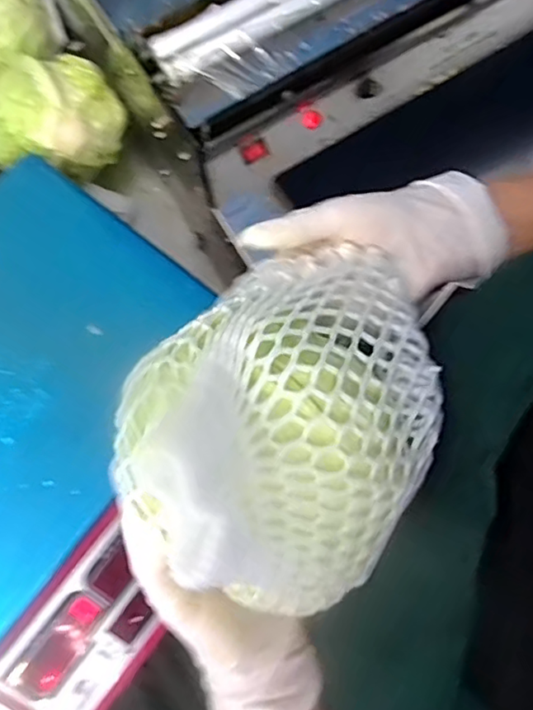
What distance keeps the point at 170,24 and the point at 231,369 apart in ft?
0.99

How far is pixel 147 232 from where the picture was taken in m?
0.54

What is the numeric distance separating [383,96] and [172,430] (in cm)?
37.5

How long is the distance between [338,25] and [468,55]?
0.421ft

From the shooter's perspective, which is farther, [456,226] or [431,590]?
[456,226]

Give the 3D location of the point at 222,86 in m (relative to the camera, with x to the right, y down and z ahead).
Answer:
(-0.032, -0.191, 0.391)

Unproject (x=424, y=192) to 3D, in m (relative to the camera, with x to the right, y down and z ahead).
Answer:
(0.087, -0.096, 0.340)

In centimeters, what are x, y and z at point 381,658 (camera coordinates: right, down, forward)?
(4.2, 11.5, 24.9)

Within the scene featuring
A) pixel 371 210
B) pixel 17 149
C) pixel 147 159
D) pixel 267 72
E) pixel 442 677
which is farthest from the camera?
pixel 147 159

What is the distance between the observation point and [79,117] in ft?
1.45

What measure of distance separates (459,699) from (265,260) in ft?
0.61

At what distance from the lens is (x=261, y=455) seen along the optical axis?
0.697ft

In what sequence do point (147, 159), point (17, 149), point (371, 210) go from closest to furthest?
point (371, 210) → point (17, 149) → point (147, 159)

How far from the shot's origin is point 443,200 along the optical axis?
33.9cm

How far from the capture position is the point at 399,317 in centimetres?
28.9

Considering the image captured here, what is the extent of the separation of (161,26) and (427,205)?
8.95 inches

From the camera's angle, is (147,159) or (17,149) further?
(147,159)

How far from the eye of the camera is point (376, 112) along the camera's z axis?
0.46 m

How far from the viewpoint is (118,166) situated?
0.51 m

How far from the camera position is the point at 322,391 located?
22.5cm

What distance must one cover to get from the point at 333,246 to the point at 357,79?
20.3cm

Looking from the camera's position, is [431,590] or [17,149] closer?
[431,590]

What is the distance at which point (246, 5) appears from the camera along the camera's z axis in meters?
0.41
